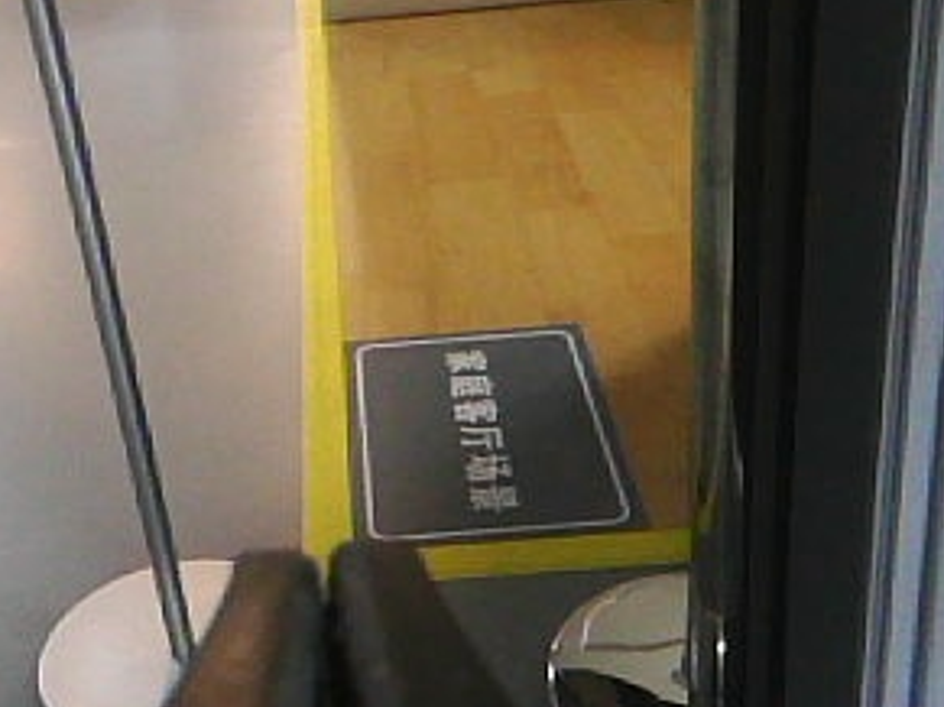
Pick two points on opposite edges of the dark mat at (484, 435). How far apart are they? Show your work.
Actual span ≈ 29.0 cm
Endpoints: (355, 446), (607, 426)
Span in pixels = √((607 − 355)² + (446 − 426)²) = 253 px
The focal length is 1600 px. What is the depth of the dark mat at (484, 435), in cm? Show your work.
Distance = focal length × actual span ÷ span in pixels = 1600 × 29.0 ÷ 253 = 183.4 cm
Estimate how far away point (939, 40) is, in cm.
51.5
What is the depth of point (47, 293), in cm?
227.7
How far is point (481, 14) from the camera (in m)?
3.279
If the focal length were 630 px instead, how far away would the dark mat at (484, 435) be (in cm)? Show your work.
Distance = focal length × actual span ÷ span in pixels = 630 × 29.0 ÷ 253 = 72.2 cm
